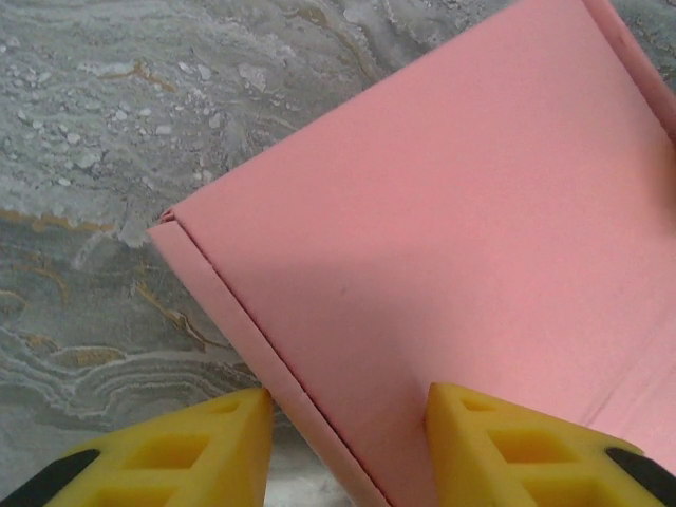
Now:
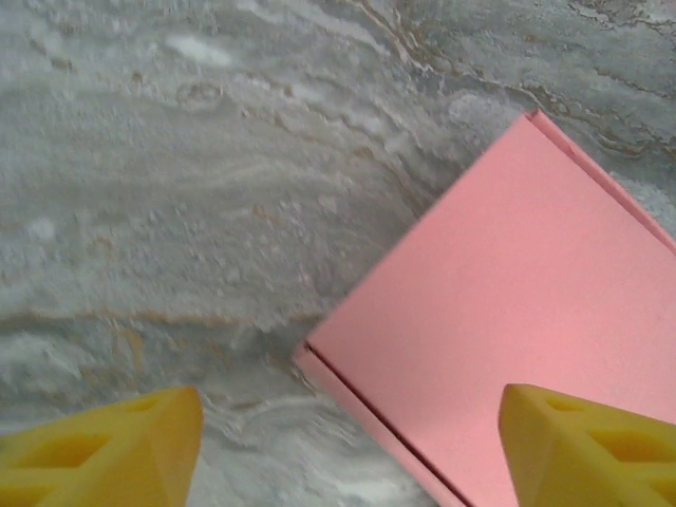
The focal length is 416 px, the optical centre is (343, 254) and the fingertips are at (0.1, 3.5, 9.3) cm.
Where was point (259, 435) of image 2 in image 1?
[106, 404]
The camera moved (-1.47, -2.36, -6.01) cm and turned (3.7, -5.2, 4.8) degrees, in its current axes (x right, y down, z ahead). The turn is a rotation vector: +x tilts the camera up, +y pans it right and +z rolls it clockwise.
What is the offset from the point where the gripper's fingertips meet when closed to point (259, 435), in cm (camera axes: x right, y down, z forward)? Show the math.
In image 1: (106, 404)
Lens distortion: small
Corrected for the turn = (106, 404) rotated by (-3.7, 5.2, -4.8) degrees = (162, 445)
Disparity in x = 162 − 259 = -97 px
Pixels from centre = 162 − 343 = -181 px
Depth = (focal length × move right − pixels from centre × move ahead) ÷ disparity = (416 × (-1.47) − (-181) × (-6.01)) ÷ (-97) = (-611.52 − 1087.81) ÷ (-97) = -1699.33 ÷ (-97) = 17.5 cm
Right of the camera = (x − centre x) × depth ÷ focal length = (259 − 343) × 17.5 ÷ 416 = -3.5 cm
Down from the camera = (y − centre y) × depth ÷ focal length = (435 − 254) × 17.5 ÷ 416 = 7.6 cm
From the fingertips = (right, down, depth) − fingertips = (-3.5, 7.6, 17.5) − (0.1, 3.5, 9.3) = (-3.6, 4.1, 8.2) cm
Between the fingers? no
